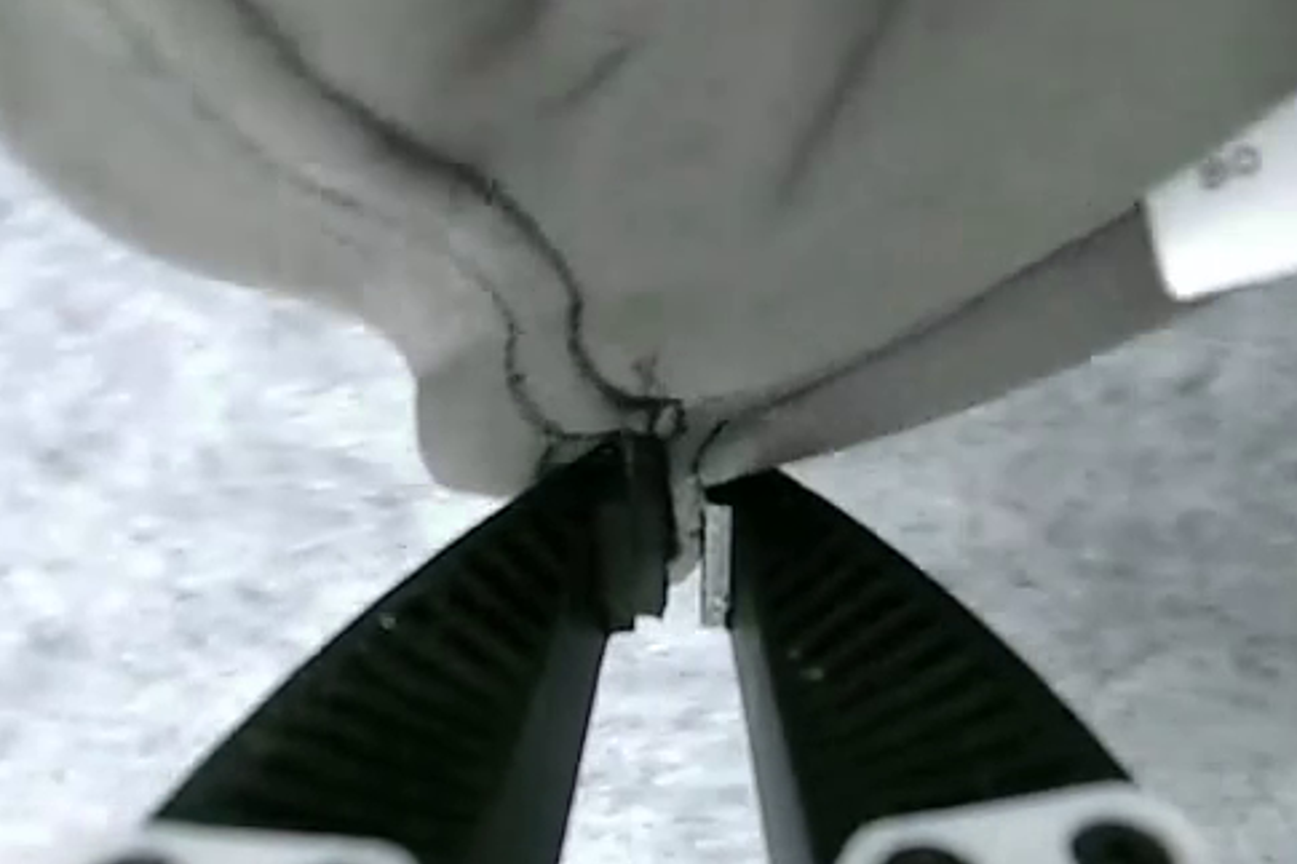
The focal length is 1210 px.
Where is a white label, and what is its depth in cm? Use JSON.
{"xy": [1258, 193], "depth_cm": 10.2}
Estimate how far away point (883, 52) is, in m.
0.105
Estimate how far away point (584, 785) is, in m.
0.151
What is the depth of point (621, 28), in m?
0.103
